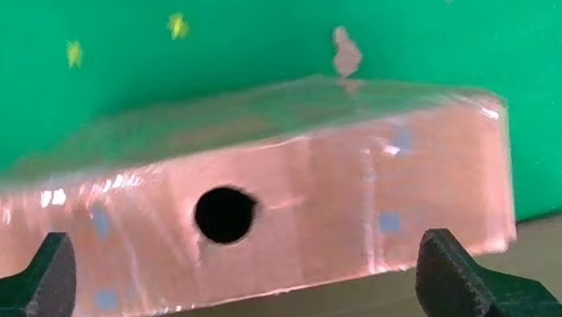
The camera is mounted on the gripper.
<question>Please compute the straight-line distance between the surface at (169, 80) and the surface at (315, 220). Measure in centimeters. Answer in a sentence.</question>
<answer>The surface at (169, 80) and the surface at (315, 220) are 20.3 cm apart.</answer>
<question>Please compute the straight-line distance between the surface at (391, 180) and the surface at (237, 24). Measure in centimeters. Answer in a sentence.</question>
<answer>The surface at (391, 180) and the surface at (237, 24) are 20.0 cm apart.</answer>
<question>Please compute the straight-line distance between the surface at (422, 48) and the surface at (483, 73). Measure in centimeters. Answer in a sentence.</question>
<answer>The surface at (422, 48) and the surface at (483, 73) are 4.3 cm apart.</answer>
